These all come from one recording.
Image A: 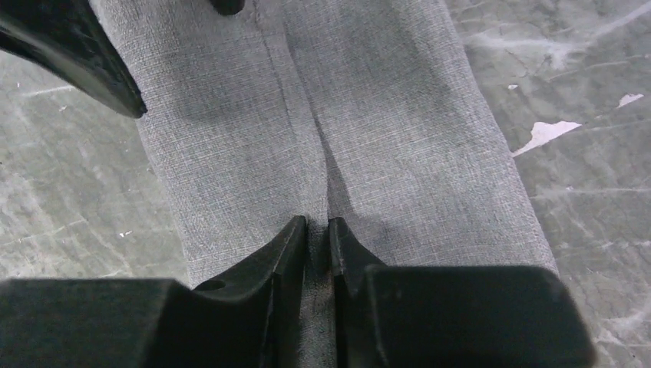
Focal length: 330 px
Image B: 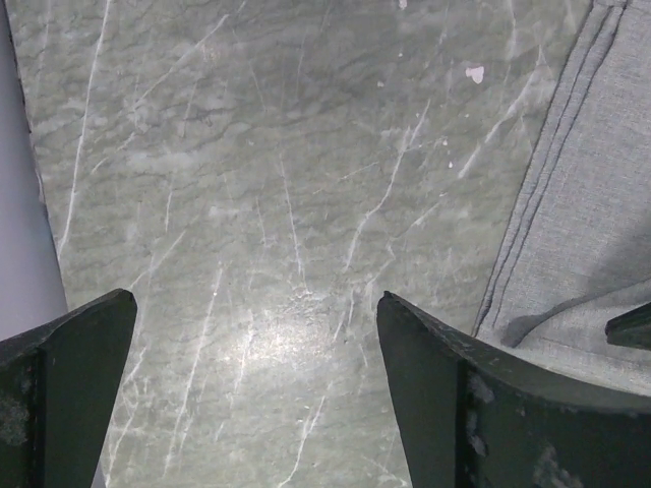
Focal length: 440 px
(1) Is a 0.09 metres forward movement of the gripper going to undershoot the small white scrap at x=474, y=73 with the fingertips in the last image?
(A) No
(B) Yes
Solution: B
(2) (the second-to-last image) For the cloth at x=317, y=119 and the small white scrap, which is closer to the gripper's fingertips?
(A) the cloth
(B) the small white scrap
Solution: A
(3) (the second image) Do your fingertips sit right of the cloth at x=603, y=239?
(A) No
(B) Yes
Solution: A
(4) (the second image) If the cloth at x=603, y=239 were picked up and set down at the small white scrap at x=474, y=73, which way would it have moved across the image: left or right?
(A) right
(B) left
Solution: B
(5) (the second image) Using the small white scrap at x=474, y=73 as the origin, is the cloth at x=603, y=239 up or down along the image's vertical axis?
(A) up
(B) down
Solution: B
